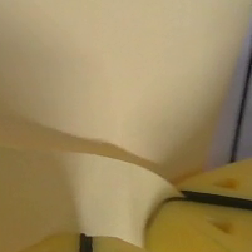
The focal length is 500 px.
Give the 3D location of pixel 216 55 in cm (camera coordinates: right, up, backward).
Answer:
(2.3, 1.8, -13.0)

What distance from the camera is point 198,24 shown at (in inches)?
4.75

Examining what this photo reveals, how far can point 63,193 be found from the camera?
3.69 inches

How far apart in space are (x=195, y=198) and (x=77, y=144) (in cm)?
3.6

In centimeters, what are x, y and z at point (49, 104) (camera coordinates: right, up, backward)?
(-1.4, 0.4, -8.8)

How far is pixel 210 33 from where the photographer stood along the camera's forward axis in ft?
0.410

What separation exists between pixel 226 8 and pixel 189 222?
2.19 inches

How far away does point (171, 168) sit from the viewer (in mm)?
126

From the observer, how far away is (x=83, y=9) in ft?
0.291

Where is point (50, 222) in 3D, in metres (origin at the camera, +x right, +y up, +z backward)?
(-0.014, -0.018, -0.093)

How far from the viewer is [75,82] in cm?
9.2

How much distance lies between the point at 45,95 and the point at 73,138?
0.040 feet

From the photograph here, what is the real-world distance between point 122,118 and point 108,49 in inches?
0.63

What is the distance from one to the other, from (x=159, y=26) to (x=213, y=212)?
0.043 m

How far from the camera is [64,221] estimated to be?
0.096 meters

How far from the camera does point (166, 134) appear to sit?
120 mm

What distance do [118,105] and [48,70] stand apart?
2.2cm

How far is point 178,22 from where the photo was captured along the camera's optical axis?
114mm
